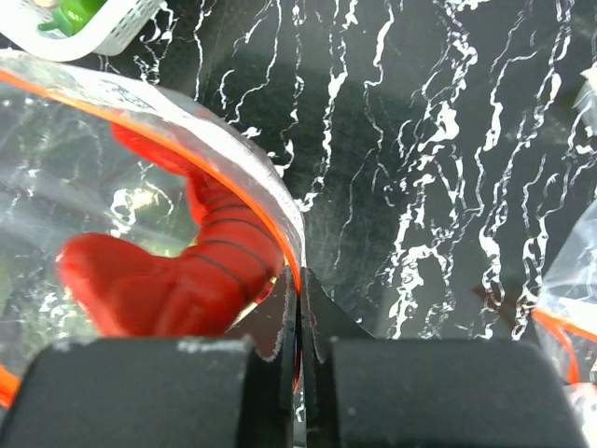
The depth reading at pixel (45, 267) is 0.361m.
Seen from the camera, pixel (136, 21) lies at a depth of 0.327m.
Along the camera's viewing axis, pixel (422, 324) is 0.398m out.
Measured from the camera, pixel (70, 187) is 0.359m away.
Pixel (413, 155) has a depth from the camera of 0.386m.
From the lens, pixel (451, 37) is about 0.382m away.
